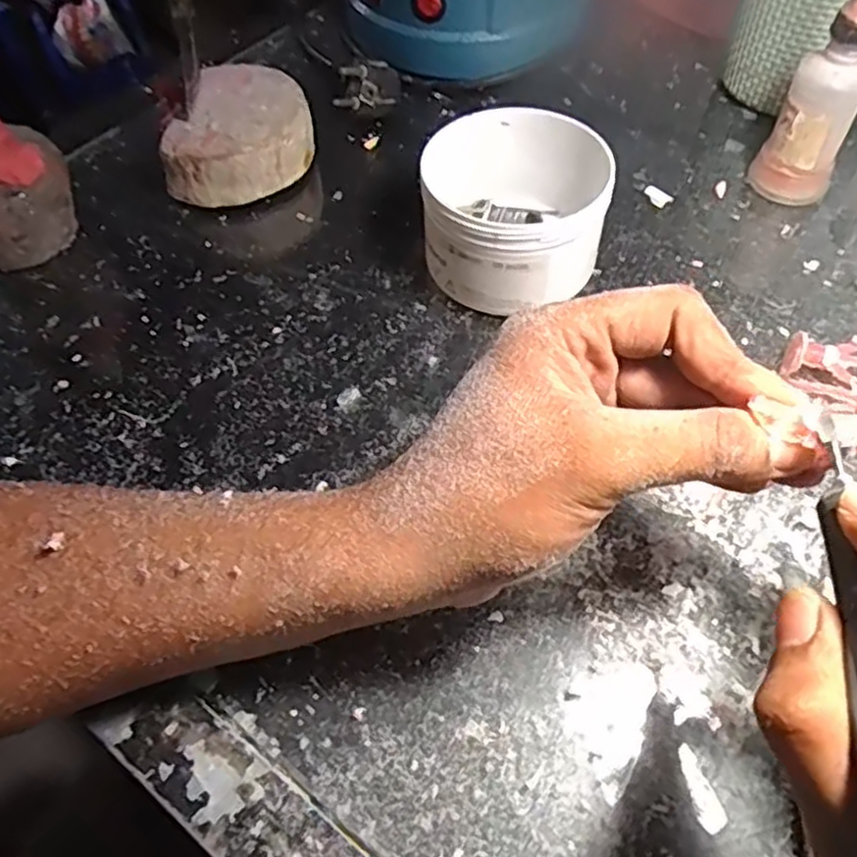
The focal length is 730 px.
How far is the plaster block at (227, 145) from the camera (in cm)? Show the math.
Edges: (159, 143), (315, 143)
True span ≈ 9.2 cm
Span in the image = 315 - 159 = 156 px
Distance = focal length · true span / span in the image = 730 · 9.2 / 156 = 43.1 cm
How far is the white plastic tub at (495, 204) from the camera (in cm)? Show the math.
Edges: (508, 106), (508, 316)
True span ≈ 10.9 cm
Span in the image = 316 - 106 = 210 px
Distance = focal length · true span / span in the image = 730 · 10.9 / 210 = 37.9 cm
